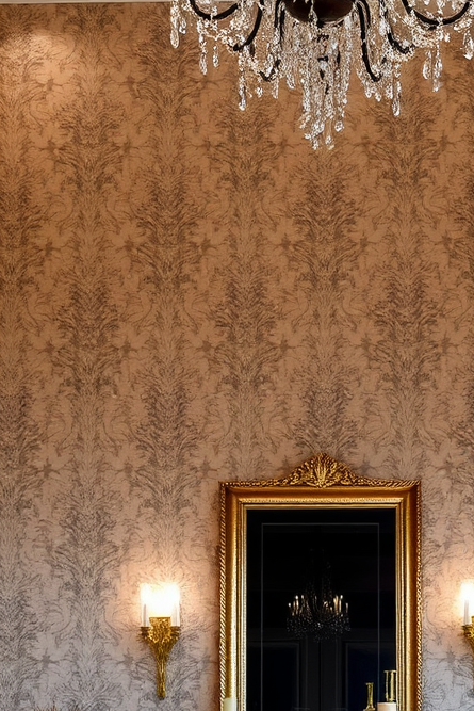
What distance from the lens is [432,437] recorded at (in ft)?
27.1

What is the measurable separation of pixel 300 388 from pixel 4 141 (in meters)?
2.33

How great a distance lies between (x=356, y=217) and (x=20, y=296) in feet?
6.63

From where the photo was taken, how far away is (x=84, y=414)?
27.7 ft

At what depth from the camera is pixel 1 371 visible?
28.0 feet

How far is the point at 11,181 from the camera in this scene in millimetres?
8782

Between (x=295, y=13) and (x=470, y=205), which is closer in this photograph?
(x=295, y=13)

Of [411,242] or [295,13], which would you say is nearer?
[295,13]

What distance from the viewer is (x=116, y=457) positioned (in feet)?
27.5

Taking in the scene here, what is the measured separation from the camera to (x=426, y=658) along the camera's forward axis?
804 centimetres

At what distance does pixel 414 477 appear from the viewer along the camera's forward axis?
8233mm

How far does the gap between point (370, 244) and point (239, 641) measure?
2.41 meters

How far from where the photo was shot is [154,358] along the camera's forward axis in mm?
8480

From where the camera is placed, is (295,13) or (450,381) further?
(450,381)

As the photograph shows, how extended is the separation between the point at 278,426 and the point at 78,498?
122 cm

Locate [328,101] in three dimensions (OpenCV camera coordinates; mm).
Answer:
(338, -930, 5394)

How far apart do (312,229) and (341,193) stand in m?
0.28

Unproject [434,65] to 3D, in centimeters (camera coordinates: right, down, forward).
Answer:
(117, -171, 864)

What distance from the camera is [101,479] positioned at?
8.37 meters

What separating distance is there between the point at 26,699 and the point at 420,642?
224 cm

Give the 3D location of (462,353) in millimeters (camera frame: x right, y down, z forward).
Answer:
(1305, -12, 8361)
